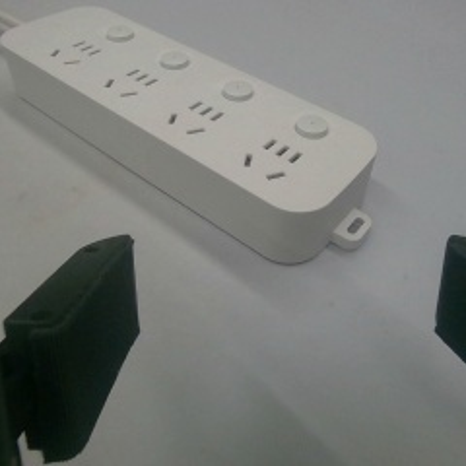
Camera-to-power strip range? Tell me briefly. The camera depth at the power strip is 168 mm.
camera to the round button at (311,127) distance pls
Use a full sentence. The camera sees the round button at (311,127) at a depth of 182 mm.
